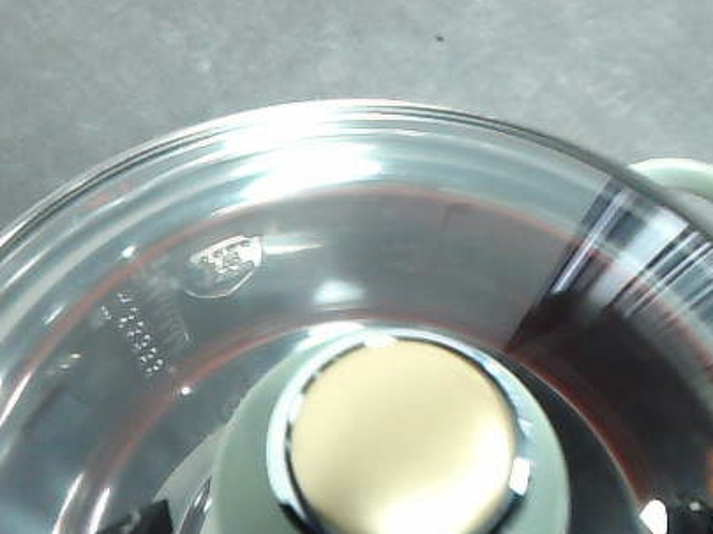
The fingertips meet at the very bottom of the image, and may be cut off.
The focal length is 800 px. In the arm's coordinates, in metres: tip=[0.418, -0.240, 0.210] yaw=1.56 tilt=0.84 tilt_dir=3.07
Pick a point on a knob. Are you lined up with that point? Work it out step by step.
Knob: pixel (392, 499)
Spot straight below the gripper: (420, 531)
Gap right in the image ~ -0.005 m
Gap up in the image ~ 0.005 m
Image right, in the arm's axes = (cos(yaw), sin(yaw)) = (cos(1.56), sin(1.56)) = (0.011, 1.000)
Image up, in the arm's axes = (-sin(yaw), cos(yaw)) = (-1.000, 0.011)
Move = gap right * image right + gap up * image up = -0.005 * (0.011, 1.000) + 0.005 * (-1.000, 0.011) = (-0.005, -0.005) m
Target = tip + move = (0.418, -0.240) + (-0.005, -0.005) = (0.413, -0.245) m
Length of the move = sqrt((-0.005)**2 + (-0.005)**2) = 0.007 m
Lined up (within 0.02 m)? 0.007 < 0.02, so yes
